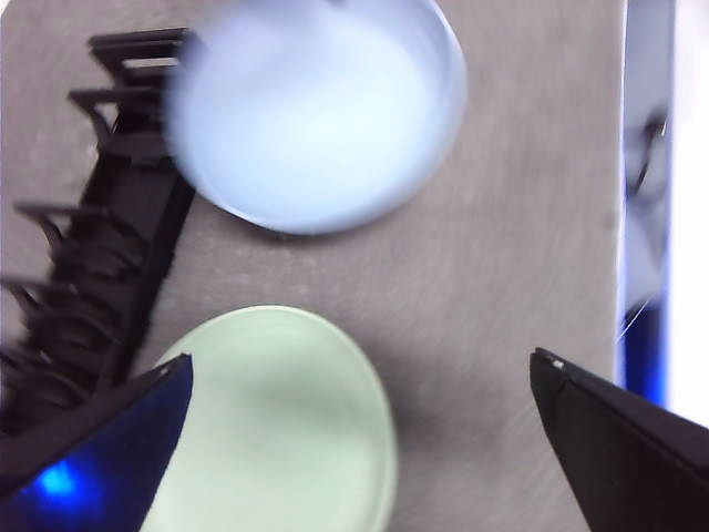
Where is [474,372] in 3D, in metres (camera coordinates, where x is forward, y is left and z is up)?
(0.326, -0.072, -0.069)

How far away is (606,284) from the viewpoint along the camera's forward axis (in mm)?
318

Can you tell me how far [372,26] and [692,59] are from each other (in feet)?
0.80

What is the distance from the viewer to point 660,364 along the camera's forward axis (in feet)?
0.97

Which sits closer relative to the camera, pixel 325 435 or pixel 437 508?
pixel 437 508

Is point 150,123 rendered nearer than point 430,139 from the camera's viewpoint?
No

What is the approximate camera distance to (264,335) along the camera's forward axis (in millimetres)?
371

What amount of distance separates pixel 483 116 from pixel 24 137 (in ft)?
1.71

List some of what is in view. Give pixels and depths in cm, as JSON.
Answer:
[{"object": "rack", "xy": [94, 244], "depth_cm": 44.4}, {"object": "blue plate", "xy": [316, 110], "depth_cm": 43.6}, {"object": "grey tabletop", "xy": [510, 223], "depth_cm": 35.3}, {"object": "green plate", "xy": [276, 428], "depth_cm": 35.7}]

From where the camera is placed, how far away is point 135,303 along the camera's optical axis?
0.41 metres

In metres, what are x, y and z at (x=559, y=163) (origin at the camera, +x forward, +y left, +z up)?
(0.356, -0.139, 0.073)

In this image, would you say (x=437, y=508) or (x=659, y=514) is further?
(x=437, y=508)

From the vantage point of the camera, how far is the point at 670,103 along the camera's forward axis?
13.80 inches

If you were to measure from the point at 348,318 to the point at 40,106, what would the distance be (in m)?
0.49

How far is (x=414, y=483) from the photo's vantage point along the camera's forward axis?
315 mm

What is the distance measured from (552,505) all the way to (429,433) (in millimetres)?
237

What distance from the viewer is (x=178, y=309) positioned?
0.42 metres

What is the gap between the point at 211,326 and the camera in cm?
37.7
